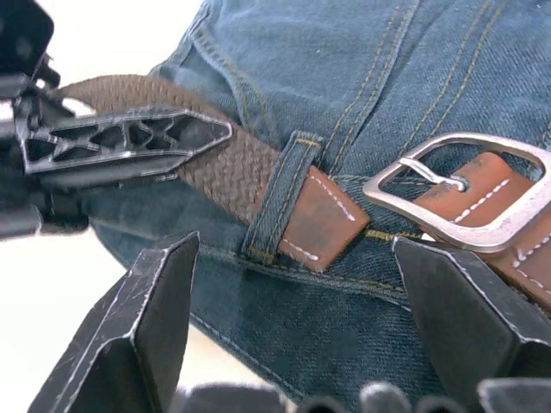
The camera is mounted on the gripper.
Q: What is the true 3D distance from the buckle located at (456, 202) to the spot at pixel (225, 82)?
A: about 135 mm
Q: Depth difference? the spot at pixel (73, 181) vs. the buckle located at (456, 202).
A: about 29 mm
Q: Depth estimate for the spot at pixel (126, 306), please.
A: about 65 mm
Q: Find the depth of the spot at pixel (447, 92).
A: about 129 mm
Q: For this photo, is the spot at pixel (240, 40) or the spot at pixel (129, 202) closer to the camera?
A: the spot at pixel (129, 202)
